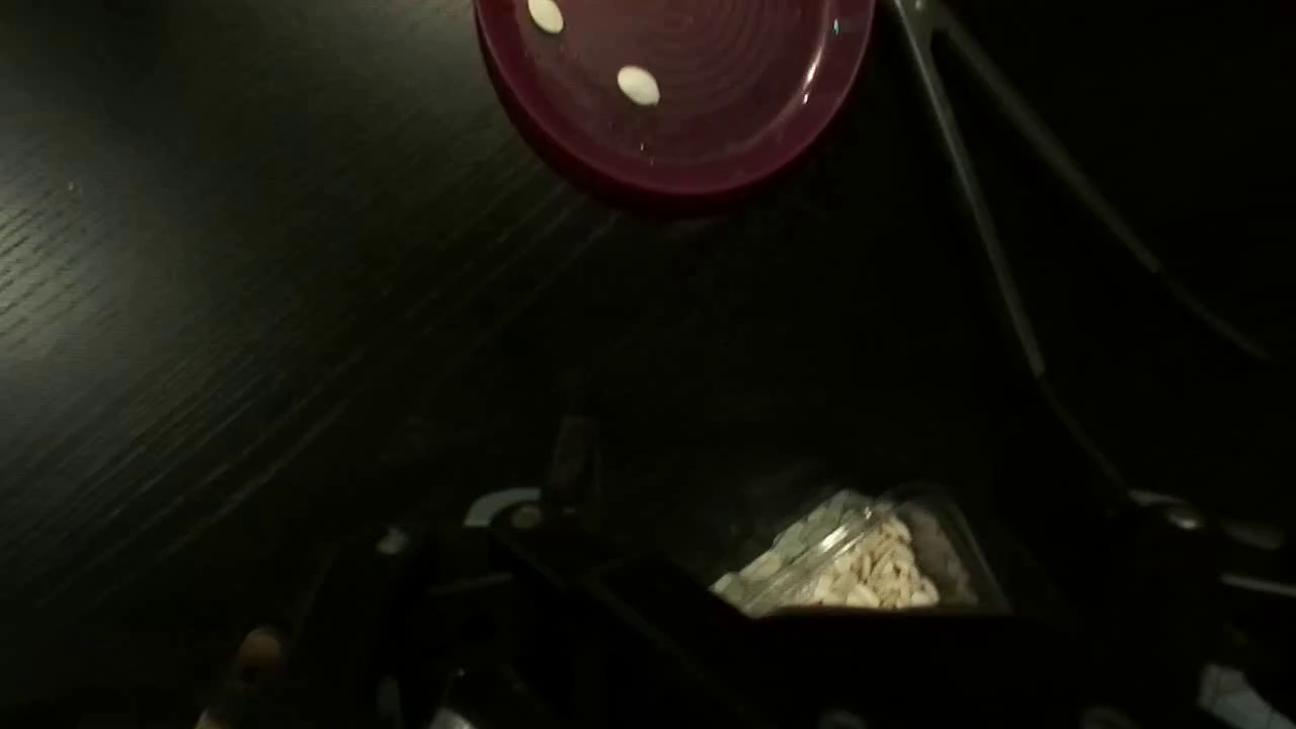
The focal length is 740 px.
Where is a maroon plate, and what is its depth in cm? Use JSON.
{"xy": [749, 59], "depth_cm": 35.2}
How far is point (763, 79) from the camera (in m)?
0.355
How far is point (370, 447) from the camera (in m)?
0.348
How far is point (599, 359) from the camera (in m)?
0.366
